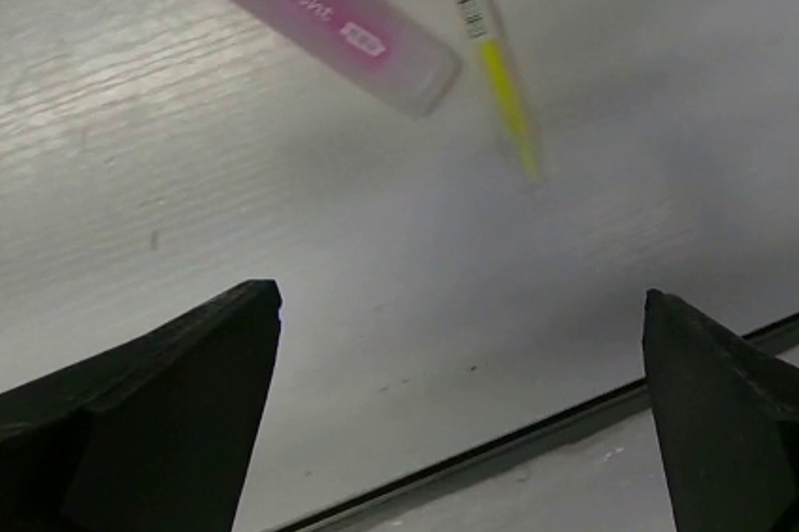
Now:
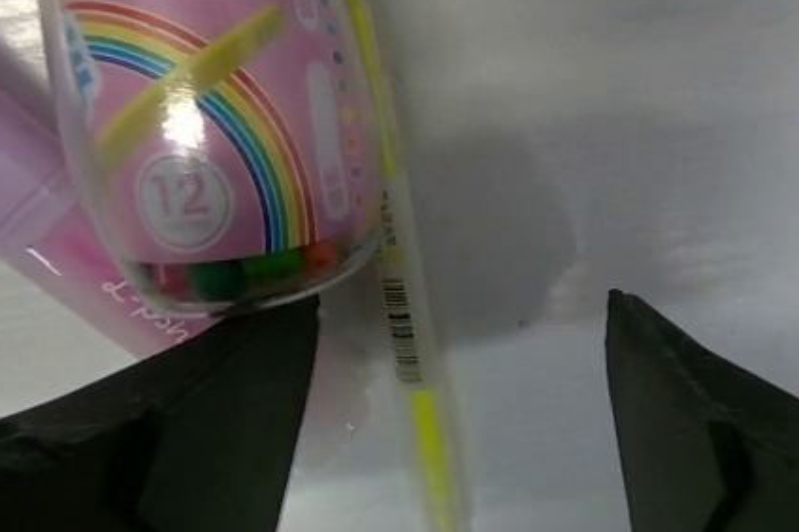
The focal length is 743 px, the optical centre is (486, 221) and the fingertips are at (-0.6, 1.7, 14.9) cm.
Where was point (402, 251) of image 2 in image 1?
out of view
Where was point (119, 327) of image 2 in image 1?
[275, 11]
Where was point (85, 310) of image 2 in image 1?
[252, 3]
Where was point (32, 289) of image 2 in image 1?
[217, 1]
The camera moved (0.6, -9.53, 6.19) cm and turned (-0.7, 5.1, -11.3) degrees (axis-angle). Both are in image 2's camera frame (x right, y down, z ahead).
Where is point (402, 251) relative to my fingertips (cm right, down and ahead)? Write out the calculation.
In image 1: out of view, so can't triangulate
Depth ≈ 15.6 cm
Right of the camera = (x - centre x) * depth / focal length = (402 - 486) * 15.6 / 743 = -1.8 cm
Down from the camera = (y - centre y) * depth / focal length = (251 - 221) * 15.6 / 743 = 0.6 cm
From the fingertips = (right, down, depth) - fingertips = (-1.8, 0.6, 15.6) - (-0.6, 1.7, 14.9) = (-1.2, -1.1, 0.7) cm
Is that point where the fingertips would close? maybe
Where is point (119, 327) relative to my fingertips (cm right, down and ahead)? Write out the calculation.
In image 1: (275, 11)
Lens distortion: small
Without the rotation = (275, 11) rotated by (0.7, -5.1, 11.3) degrees = (249, -50)
Disparity in y = -50 - 327 = -377 px
Pixels from centre = -50 - 221 = -271 px
Depth = (focal length * move down - pixels from centre * move ahead) / disparity = (743 * (-9.53) - (-271) * 6.19) / (-377) = (-7080.79 - (-1677.49)) / (-377) = -5403.3 / (-377) = 14.3 cm
Right of the camera = (x - centre x) * depth / focal length = (119 - 486) * 14.3 / 743 = -7.1 cm
Down from the camera = (y - centre y) * depth / focal length = (327 - 221) * 14.3 / 743 = 2.0 cm
From the fingertips = (right, down, depth) - fingertips = (-7.1, 2.0, 14.3) - (-0.6, 1.7, 14.9) = (-6.5, 0.3, -0.6) cm
Is that point where the fingertips would close? no
